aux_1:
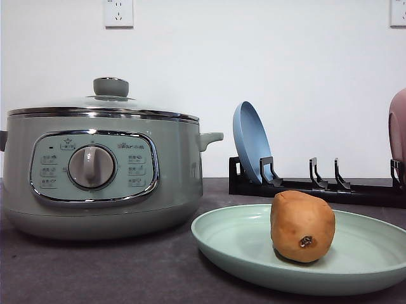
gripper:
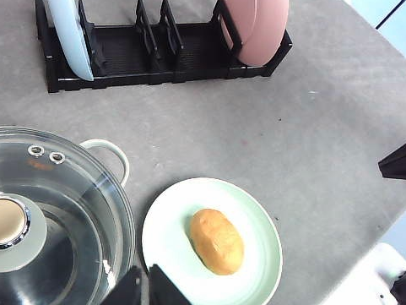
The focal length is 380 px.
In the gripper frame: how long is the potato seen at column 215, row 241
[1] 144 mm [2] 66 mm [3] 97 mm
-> 3
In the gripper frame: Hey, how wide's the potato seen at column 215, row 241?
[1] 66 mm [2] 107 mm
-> 1
